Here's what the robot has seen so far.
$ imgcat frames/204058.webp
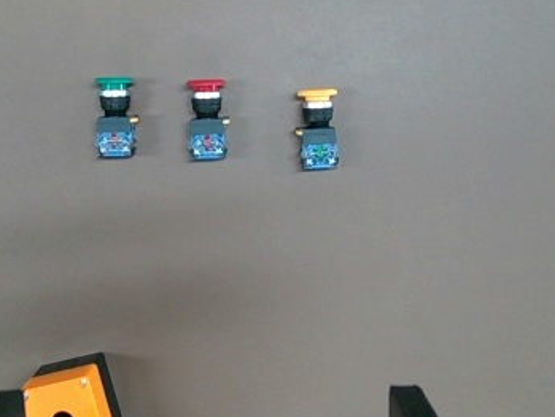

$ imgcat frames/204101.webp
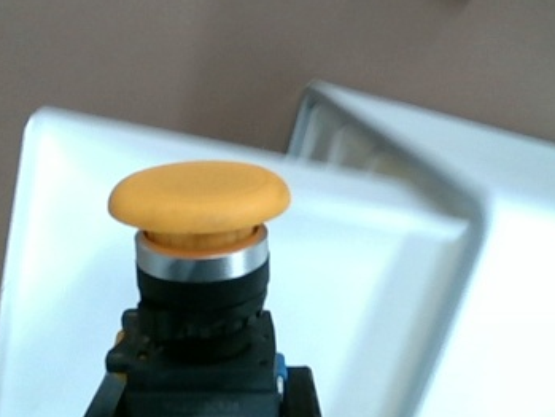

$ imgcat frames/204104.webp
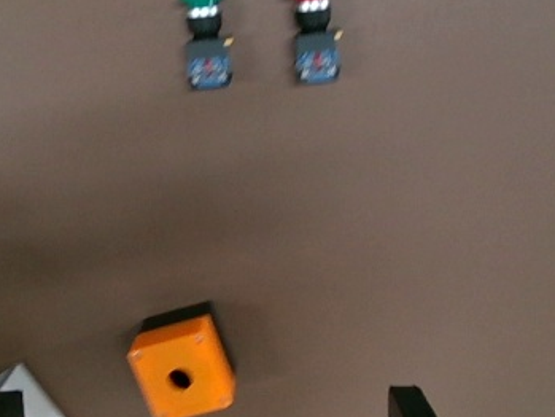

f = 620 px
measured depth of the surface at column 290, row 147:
21.7 inches
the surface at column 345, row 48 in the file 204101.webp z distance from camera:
18.9 inches
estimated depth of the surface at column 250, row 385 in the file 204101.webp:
5.2 inches
